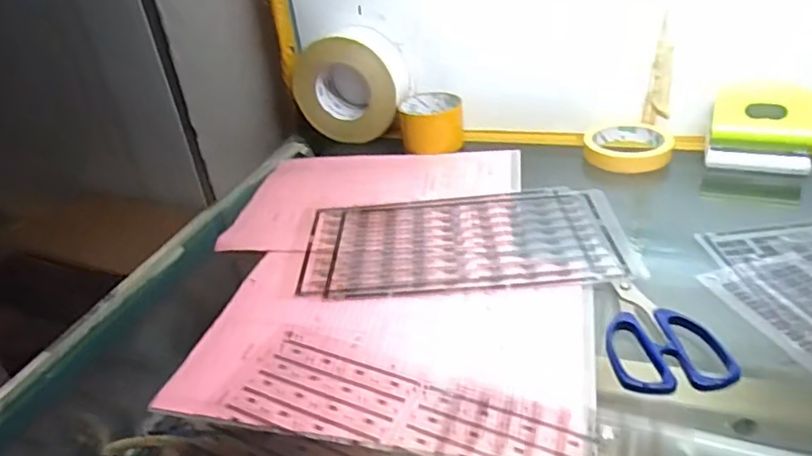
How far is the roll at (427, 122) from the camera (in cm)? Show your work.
Edge pixels: (398, 119), (463, 119)
Real span ≈ 8.4 cm
Apparent span = 463 - 398 = 65 px
Focal length ≈ 570 px
Depth = focal length × real span / apparent span = 570 × 8.4 / 65 = 73.7 cm
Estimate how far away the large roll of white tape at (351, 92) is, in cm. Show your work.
Edge pixels: (291, 85), (410, 85)
Real span ≈ 15.7 cm
Apparent span = 410 - 291 = 119 px
Depth = focal length × real span / apparent span = 570 × 15.7 / 119 = 75.2 cm
